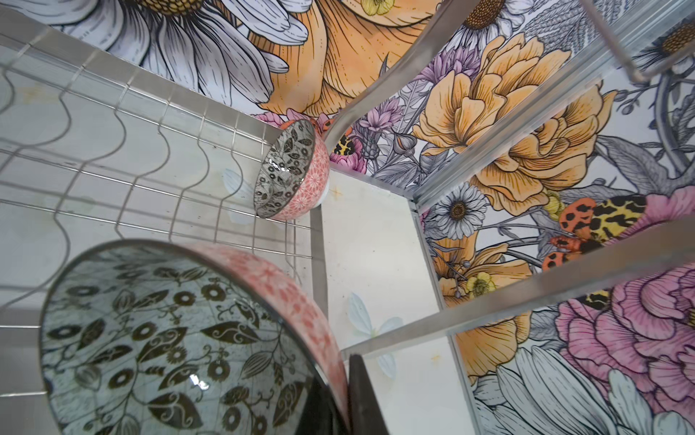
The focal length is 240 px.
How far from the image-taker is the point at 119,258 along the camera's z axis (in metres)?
0.09

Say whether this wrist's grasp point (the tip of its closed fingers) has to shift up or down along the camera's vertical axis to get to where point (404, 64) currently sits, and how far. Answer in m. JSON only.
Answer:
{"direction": "up", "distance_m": 0.189}

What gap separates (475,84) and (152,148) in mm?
480

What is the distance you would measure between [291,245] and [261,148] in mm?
140

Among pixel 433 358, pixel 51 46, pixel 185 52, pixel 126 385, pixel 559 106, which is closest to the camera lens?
pixel 126 385

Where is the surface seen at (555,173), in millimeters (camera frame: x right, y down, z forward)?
(366, -91, 414)

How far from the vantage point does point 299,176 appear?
33.4cm

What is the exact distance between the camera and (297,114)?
420 mm

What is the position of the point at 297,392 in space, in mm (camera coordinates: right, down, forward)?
(-19, 67, 109)

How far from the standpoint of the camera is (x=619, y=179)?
350 millimetres

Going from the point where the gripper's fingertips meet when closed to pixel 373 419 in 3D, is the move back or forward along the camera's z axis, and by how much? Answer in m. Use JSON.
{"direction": "back", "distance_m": 0.034}

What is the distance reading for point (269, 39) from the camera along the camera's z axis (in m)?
0.32

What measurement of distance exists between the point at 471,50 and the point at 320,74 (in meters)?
0.23

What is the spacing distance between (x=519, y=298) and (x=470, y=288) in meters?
0.45

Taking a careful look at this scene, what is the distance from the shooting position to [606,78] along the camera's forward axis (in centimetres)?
38.1

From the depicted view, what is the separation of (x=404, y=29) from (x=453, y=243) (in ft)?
1.30

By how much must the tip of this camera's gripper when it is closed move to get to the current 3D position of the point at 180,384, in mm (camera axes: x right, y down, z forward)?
(-78, 20, 25)

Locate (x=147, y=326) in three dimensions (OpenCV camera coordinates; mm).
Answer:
(-89, 41, 112)

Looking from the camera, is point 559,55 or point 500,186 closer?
point 559,55

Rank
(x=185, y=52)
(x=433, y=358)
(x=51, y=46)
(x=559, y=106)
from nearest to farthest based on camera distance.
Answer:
(x=51, y=46) → (x=185, y=52) → (x=433, y=358) → (x=559, y=106)

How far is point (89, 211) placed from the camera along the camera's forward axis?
20.5 cm

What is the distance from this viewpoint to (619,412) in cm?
31.4

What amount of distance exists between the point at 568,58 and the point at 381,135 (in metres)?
0.31

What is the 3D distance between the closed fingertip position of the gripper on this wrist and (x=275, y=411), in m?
0.04

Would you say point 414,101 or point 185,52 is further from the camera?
point 414,101

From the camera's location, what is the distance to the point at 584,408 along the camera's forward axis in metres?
0.34

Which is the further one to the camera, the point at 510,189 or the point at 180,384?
the point at 510,189
